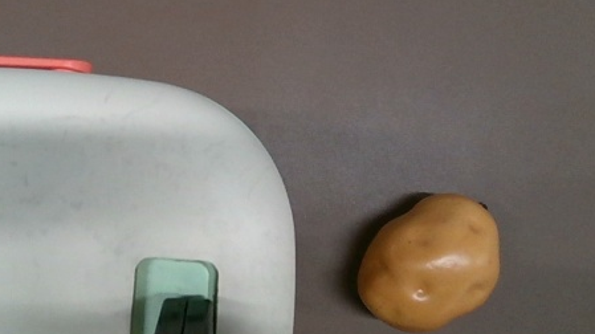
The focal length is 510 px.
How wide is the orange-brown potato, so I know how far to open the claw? 9.0 cm
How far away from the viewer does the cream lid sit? 15.9 cm
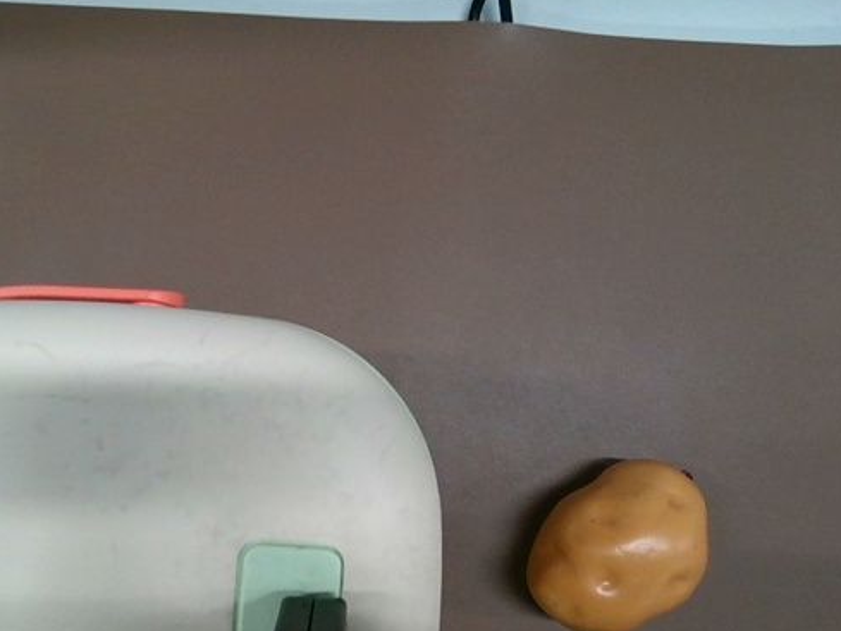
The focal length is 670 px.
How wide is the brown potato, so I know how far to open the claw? 8.9 cm
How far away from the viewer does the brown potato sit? 28.9 cm
